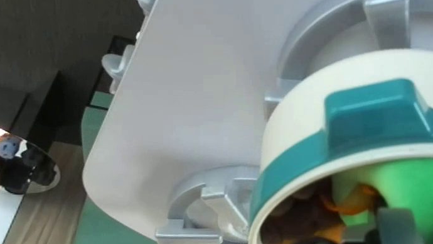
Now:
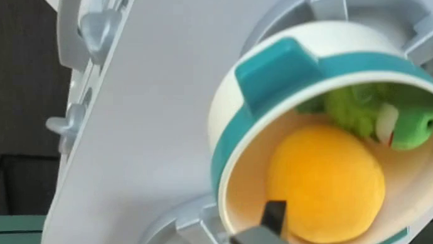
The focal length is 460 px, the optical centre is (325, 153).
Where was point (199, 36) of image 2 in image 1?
[240, 15]
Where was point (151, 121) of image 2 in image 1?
[186, 89]
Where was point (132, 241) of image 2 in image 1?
[165, 189]
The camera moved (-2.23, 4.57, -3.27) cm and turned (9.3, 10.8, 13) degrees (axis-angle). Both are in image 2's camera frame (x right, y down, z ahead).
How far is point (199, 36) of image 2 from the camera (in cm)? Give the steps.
In image 1: (240, 15)
Lens distortion: small
Without the rotation = (240, 15) rotated by (-9.3, -10.8, -13) degrees = (129, 120)
Parallax in y = 120 - 36 = 84 px
Pixels from centre = 120 - 153 = -33 px
Depth = (focal length * move down - pixels from centre * move ahead) / parallax = (460 * 4.57 - (-33) * (-3.27)) / 84 = (2102.2 - 107.91) / 84 = 1994.29 / 84 = 23.7 cm
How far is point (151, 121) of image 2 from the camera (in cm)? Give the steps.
In image 1: (186, 89)
Lens distortion: small
Without the rotation = (186, 89) rotated by (-9.3, -10.8, -13) degrees = (82, 207)
Parallax in y = 207 - 121 = 86 px
Pixels from centre = 207 - 153 = 54 px
Depth = (focal length * move down - pixels from centre * move ahead) / parallax = (460 * 4.57 - 54 * (-3.27)) / 86 = (2102.2 - (-176.58)) / 86 = 2278.78 / 86 = 26.5 cm
